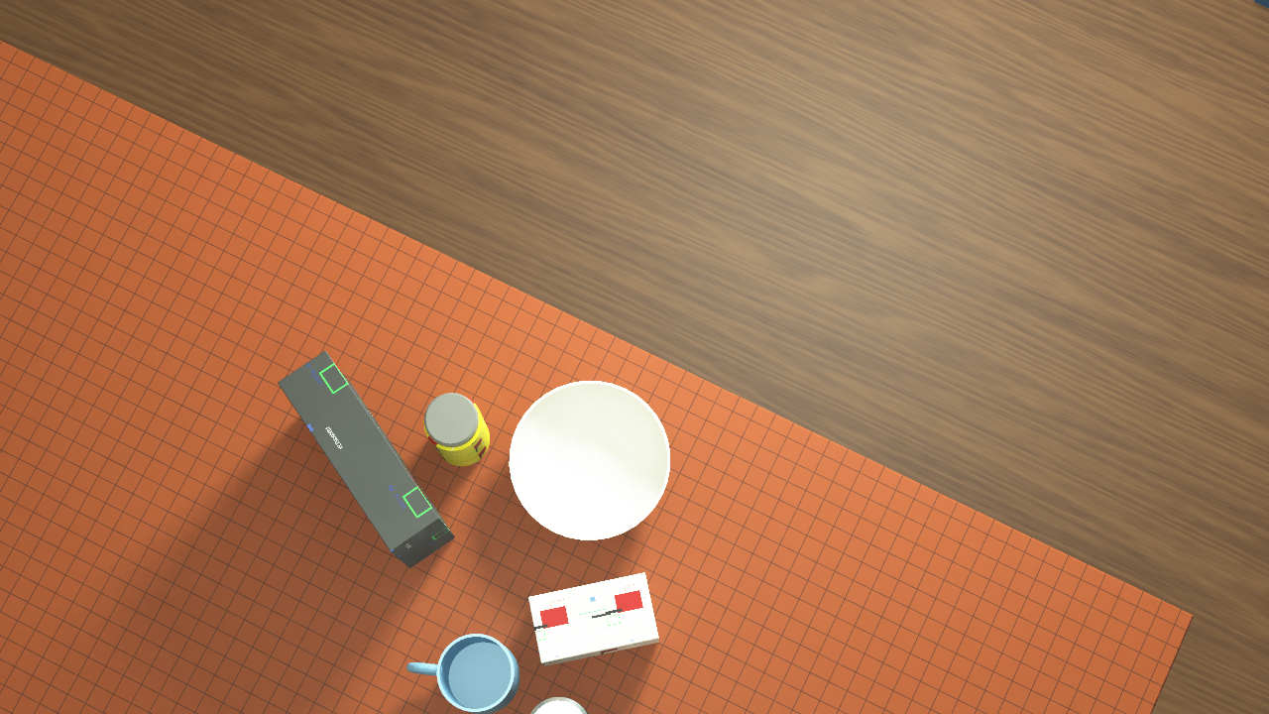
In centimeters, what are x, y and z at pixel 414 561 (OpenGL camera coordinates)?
(-23.7, -22.1, -206.9)

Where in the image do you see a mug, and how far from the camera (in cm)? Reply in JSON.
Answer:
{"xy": [475, 673], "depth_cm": 206.0}

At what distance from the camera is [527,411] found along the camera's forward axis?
2.067 metres

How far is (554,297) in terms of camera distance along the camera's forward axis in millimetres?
2922

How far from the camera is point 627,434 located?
6.916ft

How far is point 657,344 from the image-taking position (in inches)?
114.38

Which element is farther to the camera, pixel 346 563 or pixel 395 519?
pixel 346 563

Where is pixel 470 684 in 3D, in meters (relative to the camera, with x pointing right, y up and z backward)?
(-0.176, -0.352, -2.058)

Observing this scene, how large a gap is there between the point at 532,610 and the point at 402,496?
192 mm

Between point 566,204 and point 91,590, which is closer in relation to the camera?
point 91,590

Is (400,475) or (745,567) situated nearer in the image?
(400,475)

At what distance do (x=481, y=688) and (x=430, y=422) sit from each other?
0.299 meters

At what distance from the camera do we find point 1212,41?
9.845 feet

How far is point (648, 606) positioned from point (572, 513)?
0.146 m

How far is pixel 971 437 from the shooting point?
2.871 m

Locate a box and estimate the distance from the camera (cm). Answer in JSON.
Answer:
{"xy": [593, 619], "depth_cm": 200.8}

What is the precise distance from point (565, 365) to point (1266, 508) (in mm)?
1258

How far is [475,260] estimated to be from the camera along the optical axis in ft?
9.630

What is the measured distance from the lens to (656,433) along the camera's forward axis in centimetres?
207.8
